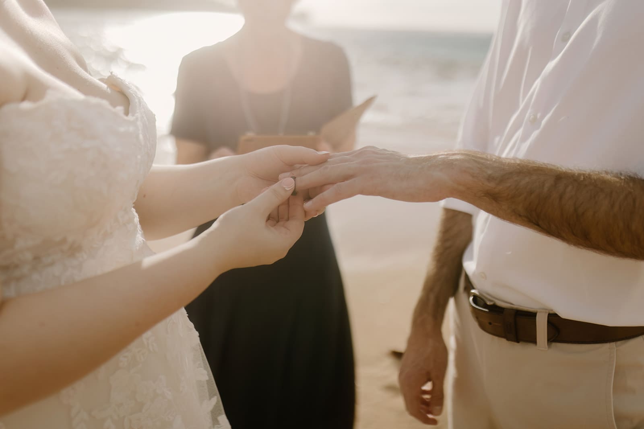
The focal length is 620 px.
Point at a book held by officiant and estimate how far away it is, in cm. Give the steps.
Pixel: (312, 141)
Edge pixels: (237, 152), (375, 99)
Size in the image = sqrt((375 - 237)^2 + (152 - 99)^2) = 148 px
Actual size: about 25.6 cm
Depth = focal length * actual size / size in the image = 620 * 25.6 / 148 = 107.2 cm
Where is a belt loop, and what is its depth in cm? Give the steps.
Pixel: (542, 330)
Edge pixels: (541, 310), (542, 349)
Size in the image = sqrt((542 - 541)^2 + (349 - 310)^2) = 39 px
Actual size: about 5.3 cm
Depth = focal length * actual size / size in the image = 620 * 5.3 / 39 = 84.3 cm
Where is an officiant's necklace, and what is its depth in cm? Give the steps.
Pixel: (283, 104)
Edge pixels: (238, 42), (278, 134)
Size in the image = sqrt((278 - 238)^2 + (134 - 42)^2) = 100 px
Actual size: about 19.5 cm
Depth = focal length * actual size / size in the image = 620 * 19.5 / 100 = 120.9 cm
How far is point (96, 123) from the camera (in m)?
0.682
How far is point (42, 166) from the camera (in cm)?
65.2
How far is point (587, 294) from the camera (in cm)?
79.8
